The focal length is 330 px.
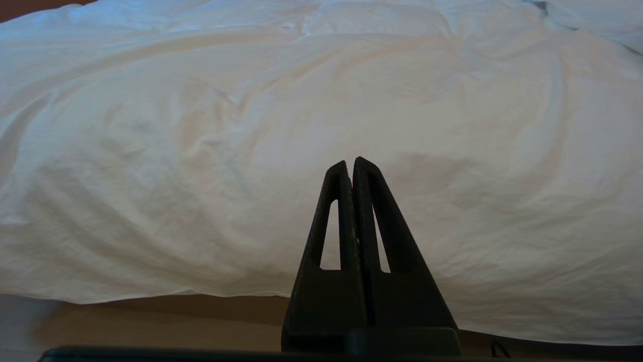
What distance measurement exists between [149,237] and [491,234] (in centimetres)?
39.3

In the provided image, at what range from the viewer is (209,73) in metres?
0.491

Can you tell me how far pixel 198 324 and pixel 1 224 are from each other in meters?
0.503

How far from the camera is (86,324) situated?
811 millimetres

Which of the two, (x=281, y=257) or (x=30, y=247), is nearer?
(x=281, y=257)

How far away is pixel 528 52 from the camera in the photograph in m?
0.473

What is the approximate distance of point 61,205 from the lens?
0.408 meters

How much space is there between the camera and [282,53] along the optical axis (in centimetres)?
55.1

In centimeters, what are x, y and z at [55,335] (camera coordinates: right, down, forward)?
(-65.3, 36.1, 79.1)

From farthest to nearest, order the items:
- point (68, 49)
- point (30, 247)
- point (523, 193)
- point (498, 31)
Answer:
point (498, 31), point (68, 49), point (30, 247), point (523, 193)

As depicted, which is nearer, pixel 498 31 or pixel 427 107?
pixel 427 107

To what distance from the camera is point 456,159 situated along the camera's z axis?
0.350m

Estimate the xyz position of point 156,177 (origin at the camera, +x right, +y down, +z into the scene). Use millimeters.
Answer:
(-200, -12, 392)

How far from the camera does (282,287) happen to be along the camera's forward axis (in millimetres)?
407

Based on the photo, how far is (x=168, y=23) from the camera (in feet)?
2.299

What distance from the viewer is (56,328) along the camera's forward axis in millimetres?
803

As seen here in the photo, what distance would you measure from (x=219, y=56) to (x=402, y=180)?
0.382m

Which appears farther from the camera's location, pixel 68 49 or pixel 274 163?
pixel 68 49

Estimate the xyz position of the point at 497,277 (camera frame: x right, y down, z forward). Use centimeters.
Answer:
(18.7, 9.7, 35.0)

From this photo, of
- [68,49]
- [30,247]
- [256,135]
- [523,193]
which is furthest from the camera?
[68,49]

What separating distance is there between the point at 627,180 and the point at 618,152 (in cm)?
3.1

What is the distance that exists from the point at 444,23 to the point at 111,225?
0.735m

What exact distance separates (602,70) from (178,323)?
0.957 m
